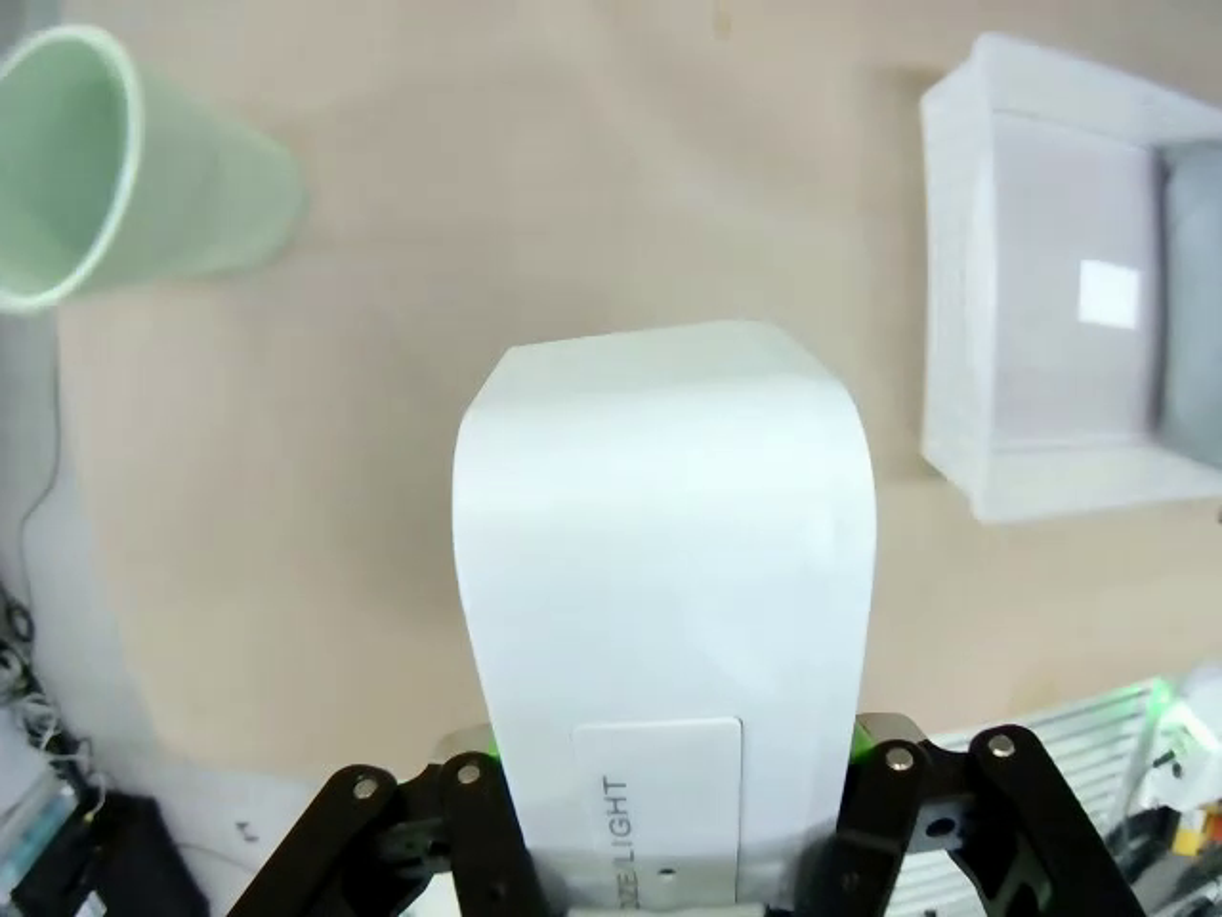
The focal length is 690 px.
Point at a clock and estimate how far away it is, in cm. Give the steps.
Location: (661, 572)
Endpoints: (469, 627), (869, 607)
Apparent span = √((869 − 469)² + (627 − 607)²) = 400 px
Real span ≈ 4.9 cm
Distance = focal length × real span ÷ apparent span = 690 × 4.9 ÷ 400 = 8.5 cm
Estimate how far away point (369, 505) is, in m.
0.33
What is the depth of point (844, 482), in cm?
7.6
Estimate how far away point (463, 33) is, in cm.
26.7
